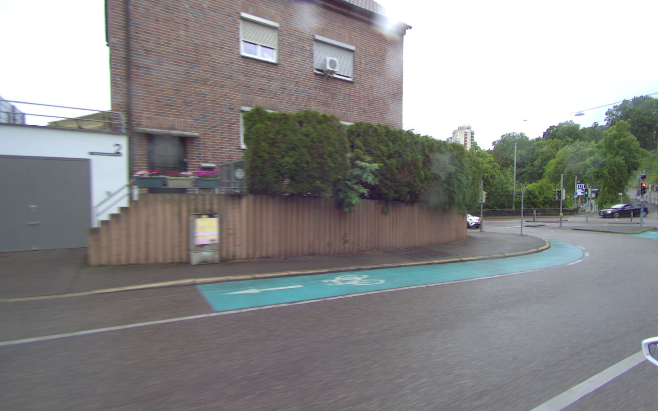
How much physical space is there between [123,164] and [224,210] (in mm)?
3068

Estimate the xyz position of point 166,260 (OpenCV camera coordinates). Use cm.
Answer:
(-375, 114, 767)

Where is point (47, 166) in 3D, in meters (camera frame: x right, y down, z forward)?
(-6.79, -0.95, 8.07)

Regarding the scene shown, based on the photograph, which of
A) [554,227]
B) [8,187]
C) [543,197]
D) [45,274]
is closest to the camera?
[45,274]

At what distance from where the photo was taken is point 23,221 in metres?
7.93

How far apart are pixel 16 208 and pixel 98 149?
2148 millimetres

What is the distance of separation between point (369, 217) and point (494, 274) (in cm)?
400

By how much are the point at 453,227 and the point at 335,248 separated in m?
7.36

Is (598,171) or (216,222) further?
(598,171)

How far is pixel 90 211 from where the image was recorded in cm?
855

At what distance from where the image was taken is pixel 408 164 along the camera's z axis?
35.4 feet

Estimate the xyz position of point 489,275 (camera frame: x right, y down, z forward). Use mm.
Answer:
(3766, 1544, 8041)

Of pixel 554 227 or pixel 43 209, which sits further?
pixel 554 227

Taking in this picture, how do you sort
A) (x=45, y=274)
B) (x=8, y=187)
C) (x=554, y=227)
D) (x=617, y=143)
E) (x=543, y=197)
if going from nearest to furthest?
1. (x=45, y=274)
2. (x=8, y=187)
3. (x=554, y=227)
4. (x=543, y=197)
5. (x=617, y=143)

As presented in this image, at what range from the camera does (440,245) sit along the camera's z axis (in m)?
13.1

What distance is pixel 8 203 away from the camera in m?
7.77

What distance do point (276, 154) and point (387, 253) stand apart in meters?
4.66

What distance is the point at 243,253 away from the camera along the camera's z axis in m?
8.65

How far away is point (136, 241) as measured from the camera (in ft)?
24.0

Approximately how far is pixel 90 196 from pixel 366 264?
23.7 ft

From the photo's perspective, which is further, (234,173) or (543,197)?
(543,197)

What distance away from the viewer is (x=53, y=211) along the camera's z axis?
26.8ft

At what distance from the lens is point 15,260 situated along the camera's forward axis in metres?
6.99
